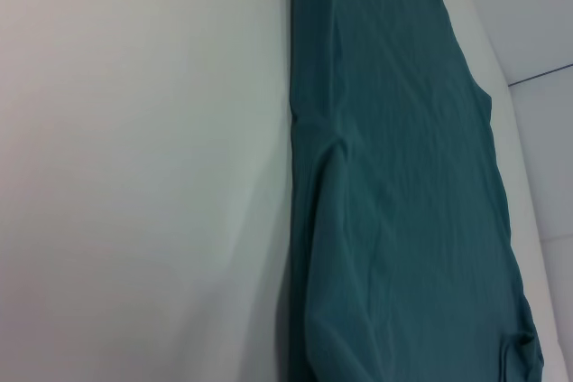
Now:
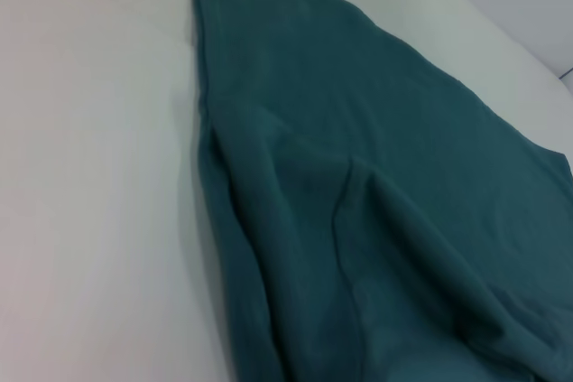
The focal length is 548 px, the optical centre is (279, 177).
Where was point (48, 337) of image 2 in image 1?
[210, 40]
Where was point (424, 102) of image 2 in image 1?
[423, 41]
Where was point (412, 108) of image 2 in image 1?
[416, 40]
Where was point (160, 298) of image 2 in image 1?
[264, 60]
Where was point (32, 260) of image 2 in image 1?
out of view
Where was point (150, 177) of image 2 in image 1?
out of view
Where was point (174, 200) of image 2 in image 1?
[276, 2]
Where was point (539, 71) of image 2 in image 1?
[496, 71]
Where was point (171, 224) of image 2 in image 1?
[274, 18]
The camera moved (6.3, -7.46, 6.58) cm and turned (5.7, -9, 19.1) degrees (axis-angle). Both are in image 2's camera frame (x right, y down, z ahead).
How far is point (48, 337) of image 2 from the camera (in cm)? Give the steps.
Match in image 1: (210, 40)
Lens distortion: small
Corrected for the turn = (210, 40) rotated by (-5.7, 9, -19.1) degrees = (265, 112)
Disparity in y = 112 - 337 = -225 px
Pixels from centre = 112 - 177 = -65 px
Depth = (focal length * move down - pixels from centre * move ahead) / disparity = (548 * (-7.46) - (-65) * 6.58) / (-225) = (-4088.08 - (-427.7)) / (-225) = -3660.38 / (-225) = 16.3 cm
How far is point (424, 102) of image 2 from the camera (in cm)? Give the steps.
Match in image 1: (423, 41)
Lens distortion: small
Corrected for the turn = (423, 41) rotated by (-5.7, 9, -19.1) degrees = (467, 37)
Disparity in y = 37 - 102 = -65 px
Pixels from centre = 37 - 177 = -140 px
Depth = (focal length * move down - pixels from centre * move ahead) / disparity = (548 * (-7.46) - (-140) * 6.58) / (-65) = (-4088.08 - (-921.2)) / (-65) = -3166.88 / (-65) = 48.7 cm
